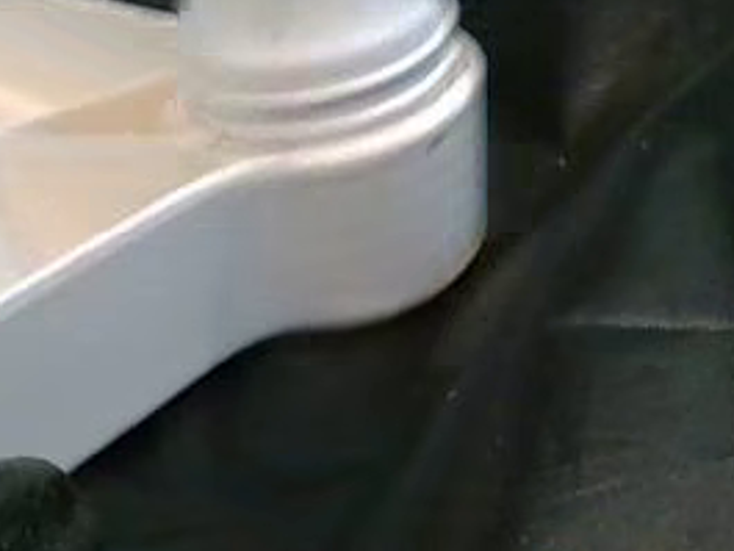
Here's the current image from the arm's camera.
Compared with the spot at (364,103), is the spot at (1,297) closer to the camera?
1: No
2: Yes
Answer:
2
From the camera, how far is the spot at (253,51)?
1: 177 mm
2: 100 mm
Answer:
1
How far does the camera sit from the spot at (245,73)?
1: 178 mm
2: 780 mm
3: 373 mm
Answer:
1
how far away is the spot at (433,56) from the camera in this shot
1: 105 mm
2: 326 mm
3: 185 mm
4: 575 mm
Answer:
3
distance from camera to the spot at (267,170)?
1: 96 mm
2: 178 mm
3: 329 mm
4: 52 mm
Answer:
2
